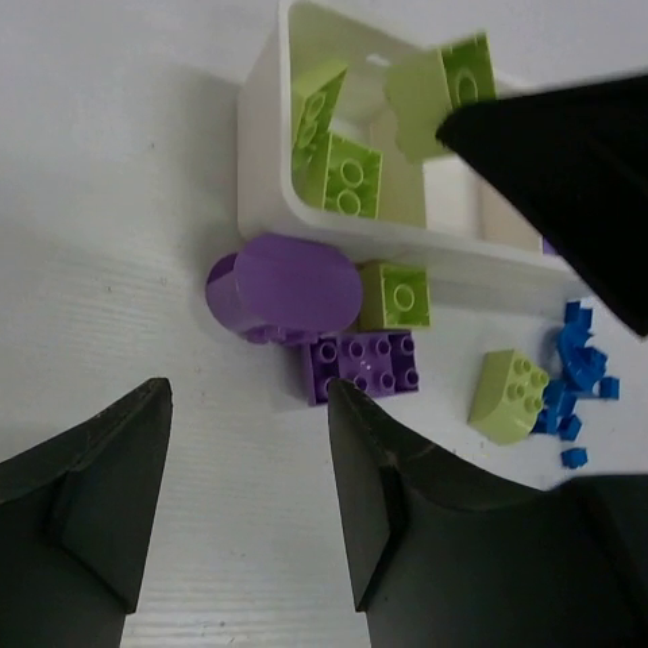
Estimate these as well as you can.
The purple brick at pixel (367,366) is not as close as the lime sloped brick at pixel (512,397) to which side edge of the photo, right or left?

Right

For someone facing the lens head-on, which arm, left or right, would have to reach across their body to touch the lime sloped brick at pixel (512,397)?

Right

